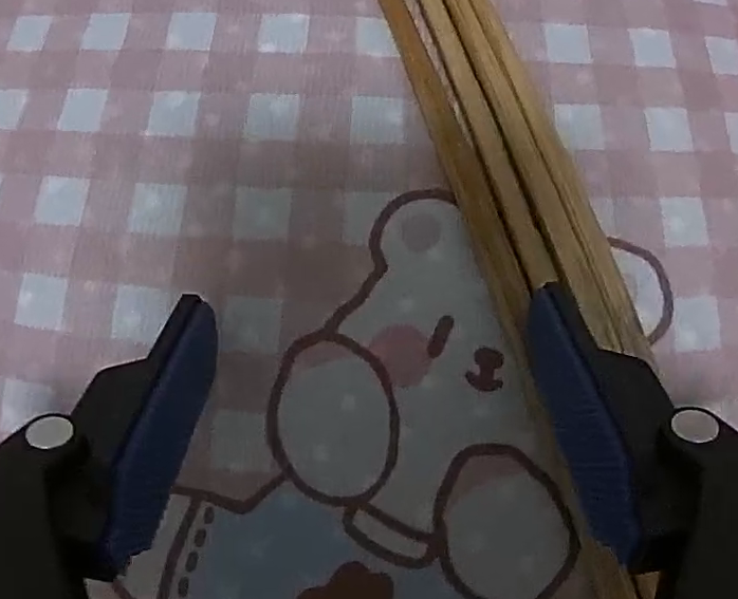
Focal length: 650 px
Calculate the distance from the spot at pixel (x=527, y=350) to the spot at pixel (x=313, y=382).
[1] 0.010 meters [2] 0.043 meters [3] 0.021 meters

2

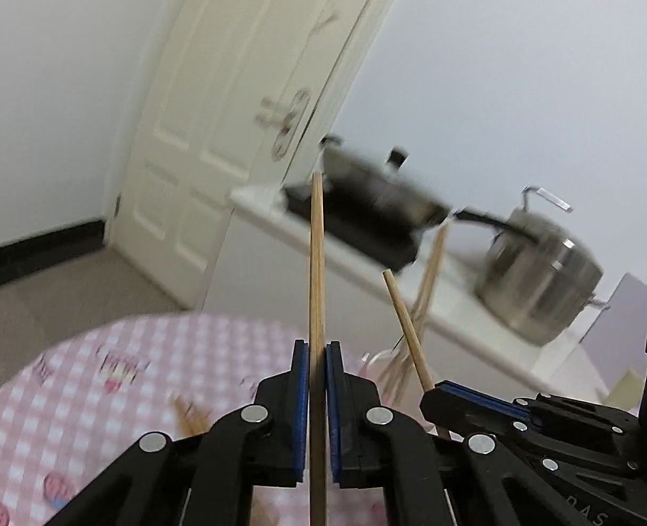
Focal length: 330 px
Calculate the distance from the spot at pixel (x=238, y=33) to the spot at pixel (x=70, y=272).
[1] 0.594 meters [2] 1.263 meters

2

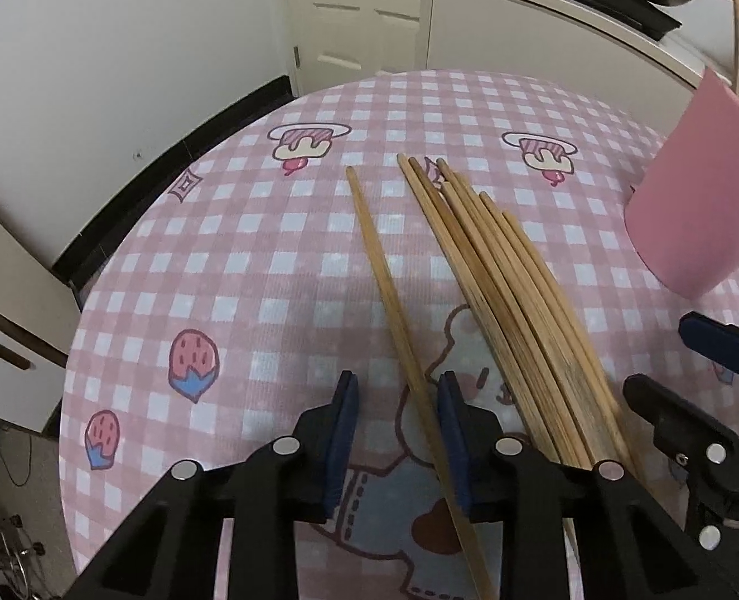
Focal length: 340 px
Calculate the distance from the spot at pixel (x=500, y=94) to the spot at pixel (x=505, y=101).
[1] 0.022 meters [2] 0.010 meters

2

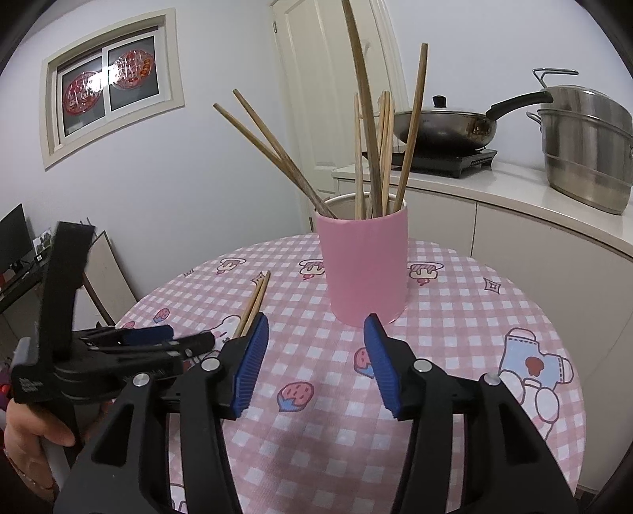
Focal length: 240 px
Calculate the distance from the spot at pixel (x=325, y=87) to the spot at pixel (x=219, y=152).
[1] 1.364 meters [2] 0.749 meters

2

